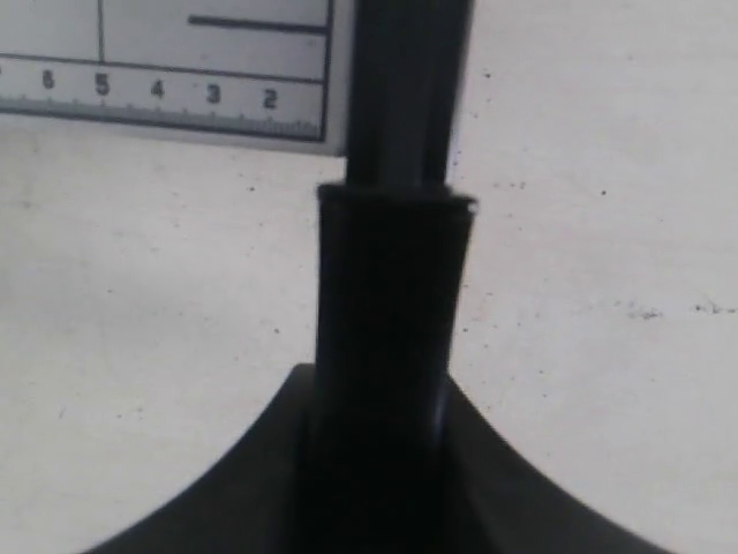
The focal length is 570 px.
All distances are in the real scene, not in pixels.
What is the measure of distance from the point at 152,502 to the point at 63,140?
0.349 ft

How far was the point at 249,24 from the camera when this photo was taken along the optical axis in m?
0.09

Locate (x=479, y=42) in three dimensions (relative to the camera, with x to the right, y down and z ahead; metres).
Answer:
(0.025, -0.046, 0.125)

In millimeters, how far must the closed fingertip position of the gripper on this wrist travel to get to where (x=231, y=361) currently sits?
50

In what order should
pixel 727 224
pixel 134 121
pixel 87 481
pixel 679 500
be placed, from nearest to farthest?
pixel 134 121, pixel 727 224, pixel 679 500, pixel 87 481

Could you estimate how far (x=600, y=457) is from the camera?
14.9cm

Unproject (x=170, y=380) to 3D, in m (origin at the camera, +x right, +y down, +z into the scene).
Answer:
(-0.055, 0.035, 0.158)

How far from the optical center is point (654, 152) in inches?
5.01

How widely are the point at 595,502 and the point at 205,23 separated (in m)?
0.15

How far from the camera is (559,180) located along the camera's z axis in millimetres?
131

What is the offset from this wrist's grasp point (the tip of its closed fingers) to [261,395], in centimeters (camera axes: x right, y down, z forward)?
(-2.8, 0.7, 3.6)

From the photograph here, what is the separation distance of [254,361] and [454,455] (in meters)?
0.08

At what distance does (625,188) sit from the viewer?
5.12 inches

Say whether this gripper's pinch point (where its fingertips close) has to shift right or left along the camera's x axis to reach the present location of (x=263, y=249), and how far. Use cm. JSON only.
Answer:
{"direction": "left", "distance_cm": 2.6}

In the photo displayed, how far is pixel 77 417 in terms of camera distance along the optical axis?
0.17 metres

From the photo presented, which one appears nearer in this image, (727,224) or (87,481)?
(727,224)

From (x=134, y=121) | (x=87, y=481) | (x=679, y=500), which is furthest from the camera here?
(x=87, y=481)

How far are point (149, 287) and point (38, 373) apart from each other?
45mm

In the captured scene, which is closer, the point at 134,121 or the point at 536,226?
the point at 134,121

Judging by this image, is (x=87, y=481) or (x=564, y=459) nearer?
(x=564, y=459)

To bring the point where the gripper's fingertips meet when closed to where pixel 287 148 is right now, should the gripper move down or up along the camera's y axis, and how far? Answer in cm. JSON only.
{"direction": "up", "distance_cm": 5.0}

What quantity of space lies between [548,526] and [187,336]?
113 mm

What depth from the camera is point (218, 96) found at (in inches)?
3.86

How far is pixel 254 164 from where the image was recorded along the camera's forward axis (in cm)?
13.9

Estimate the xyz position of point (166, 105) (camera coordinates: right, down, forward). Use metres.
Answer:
(-0.035, -0.026, 0.099)

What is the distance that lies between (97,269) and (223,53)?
8.2 centimetres

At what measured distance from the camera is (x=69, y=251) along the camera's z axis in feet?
0.49
